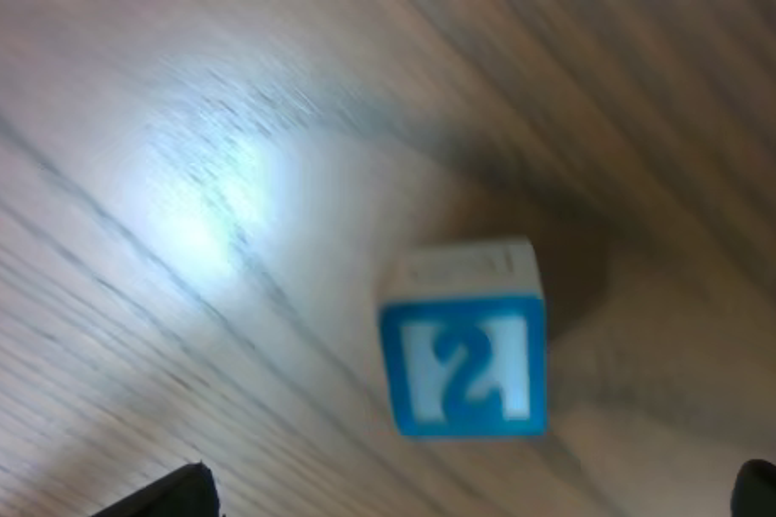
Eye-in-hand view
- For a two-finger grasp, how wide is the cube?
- 2.9 centimetres
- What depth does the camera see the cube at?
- 9.9 centimetres
